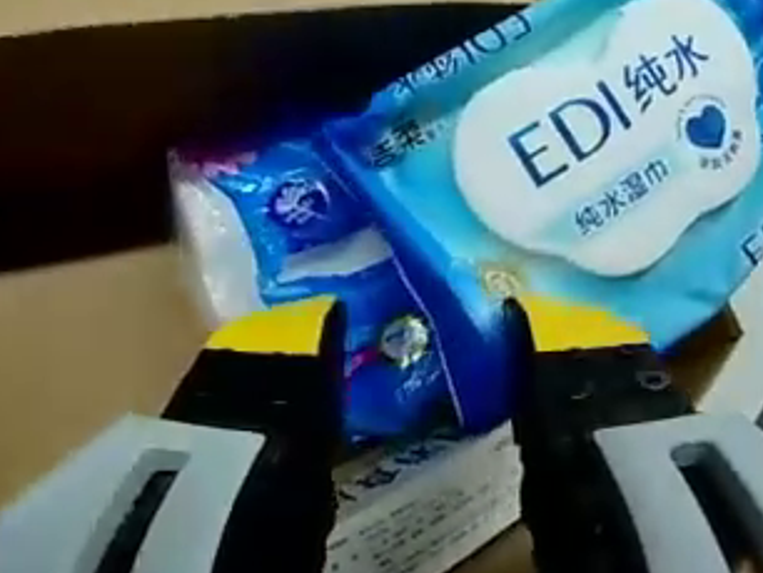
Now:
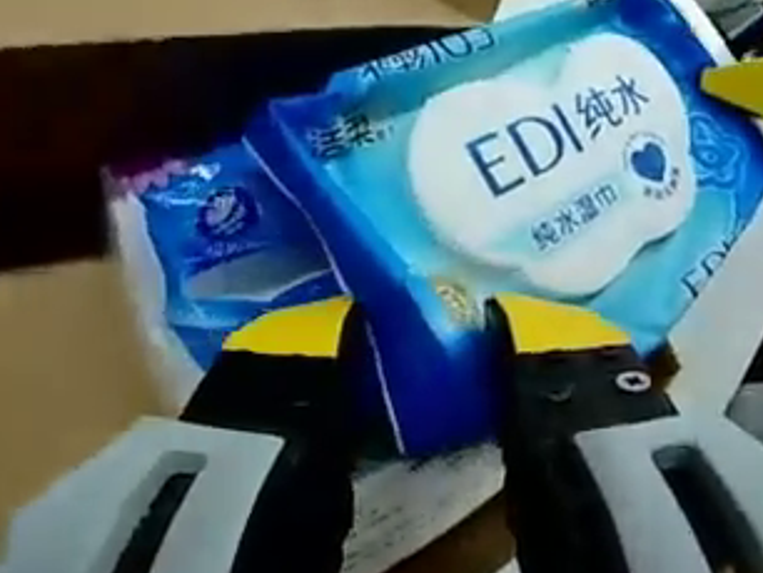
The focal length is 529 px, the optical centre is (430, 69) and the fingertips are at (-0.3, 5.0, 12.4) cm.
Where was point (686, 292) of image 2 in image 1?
[746, 260]
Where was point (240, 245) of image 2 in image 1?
[310, 235]
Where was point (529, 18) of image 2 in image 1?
out of view
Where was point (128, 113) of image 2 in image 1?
[187, 96]
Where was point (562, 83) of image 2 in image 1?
[609, 56]
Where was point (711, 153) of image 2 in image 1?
out of view
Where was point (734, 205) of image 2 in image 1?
out of view
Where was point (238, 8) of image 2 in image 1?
out of view
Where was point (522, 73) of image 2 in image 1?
[569, 51]
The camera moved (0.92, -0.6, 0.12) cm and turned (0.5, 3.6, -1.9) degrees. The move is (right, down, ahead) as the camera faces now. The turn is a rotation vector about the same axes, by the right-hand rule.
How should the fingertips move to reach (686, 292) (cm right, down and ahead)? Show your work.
Same point in image 1: (746, 260)
Lens distortion: large, but it has little effect on this depth
Without the rotation = (746, 260) rotated by (-0.5, -3.6, 1.9) degrees = (697, 268)
Parallax in y = 268 - 292 = -24 px
Pixels from centre = 268 - 69 = 199 px
Depth = (focal length * move down - pixels from centre * move ahead) / parallax = (529 * (-0.6) - 199 * 0.12) / (-24) = (-317.4 - 23.88) / (-24) = -341.28 / (-24) = 14.2 cm
Right of the camera ~ 8.1 cm
Down from the camera ~ 7.0 cm
From the fingertips = (right, down, depth) - fingertips = (8.1, 7.0, 14.2) - (-0.3, 5.0, 12.4) = (8.4, 2.0, 1.8) cm
Between the fingers? no
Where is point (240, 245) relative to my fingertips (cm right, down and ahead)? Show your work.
Same point in image 1: (310, 235)
Lens distortion: too large to triangulate
Estimated depth ~ 13.1 cm
Right of the camera ~ -5.1 cm
Down from the camera ~ 4.8 cm
From the fingertips = (right, down, depth) - fingertips = (-5.1, 4.8, 13.1) - (-0.3, 5.0, 12.4) = (-4.8, -0.2, 0.7) cm
Between the fingers? maybe
